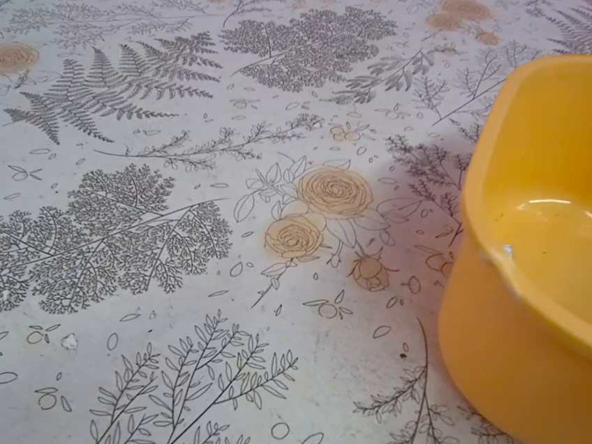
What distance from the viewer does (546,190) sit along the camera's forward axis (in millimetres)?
247

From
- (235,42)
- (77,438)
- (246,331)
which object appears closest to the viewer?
(77,438)

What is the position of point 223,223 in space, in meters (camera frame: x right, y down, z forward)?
(-0.035, 0.003, 0.229)

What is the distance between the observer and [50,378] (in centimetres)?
16.2

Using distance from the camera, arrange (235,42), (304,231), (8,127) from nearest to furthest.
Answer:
(304,231) < (8,127) < (235,42)

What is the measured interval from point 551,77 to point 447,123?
0.10 meters

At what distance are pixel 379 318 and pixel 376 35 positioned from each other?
0.27 metres

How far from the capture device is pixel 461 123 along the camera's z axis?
0.31 meters

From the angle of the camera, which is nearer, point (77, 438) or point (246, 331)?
point (77, 438)

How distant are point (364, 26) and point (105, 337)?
12.71 inches

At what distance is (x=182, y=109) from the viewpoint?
30.1cm

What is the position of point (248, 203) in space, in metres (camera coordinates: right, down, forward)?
(-0.024, -0.007, 0.242)

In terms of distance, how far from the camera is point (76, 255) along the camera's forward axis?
0.21m

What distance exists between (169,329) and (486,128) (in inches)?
5.36

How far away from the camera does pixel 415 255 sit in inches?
8.81

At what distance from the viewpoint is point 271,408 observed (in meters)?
0.16

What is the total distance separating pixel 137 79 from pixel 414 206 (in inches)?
7.69

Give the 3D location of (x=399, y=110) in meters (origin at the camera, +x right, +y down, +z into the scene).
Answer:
(0.065, -0.062, 0.318)

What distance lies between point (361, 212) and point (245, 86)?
0.13 m

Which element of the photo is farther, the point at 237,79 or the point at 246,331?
the point at 237,79

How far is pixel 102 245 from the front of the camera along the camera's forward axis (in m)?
0.21

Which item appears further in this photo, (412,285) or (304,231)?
(304,231)

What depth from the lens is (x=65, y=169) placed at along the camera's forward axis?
25.0 cm
